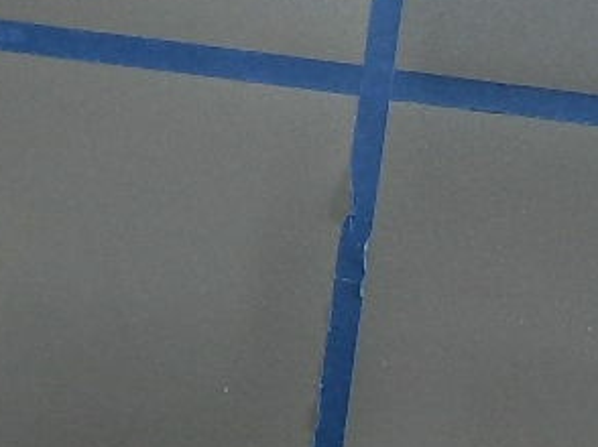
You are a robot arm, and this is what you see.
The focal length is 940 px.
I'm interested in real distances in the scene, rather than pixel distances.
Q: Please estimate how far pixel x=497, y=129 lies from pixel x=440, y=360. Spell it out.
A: seventy-eight millimetres
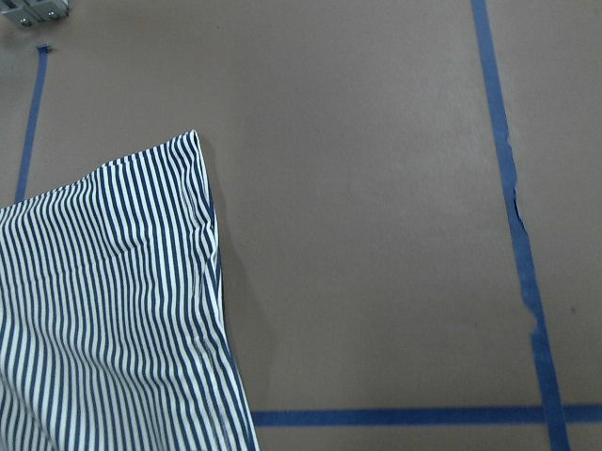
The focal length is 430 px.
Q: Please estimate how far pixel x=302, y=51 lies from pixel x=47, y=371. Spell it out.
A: three hundred nineteen millimetres
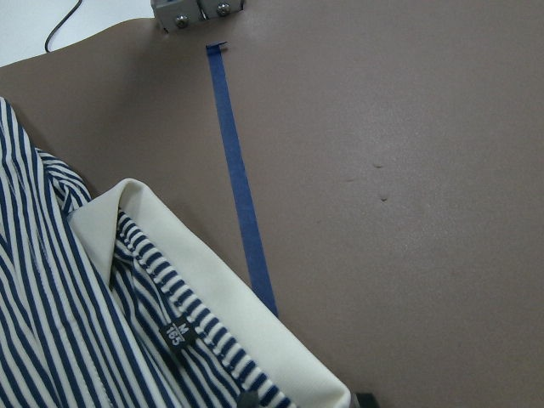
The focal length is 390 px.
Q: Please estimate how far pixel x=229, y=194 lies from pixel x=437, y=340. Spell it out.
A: one hundred thirty millimetres
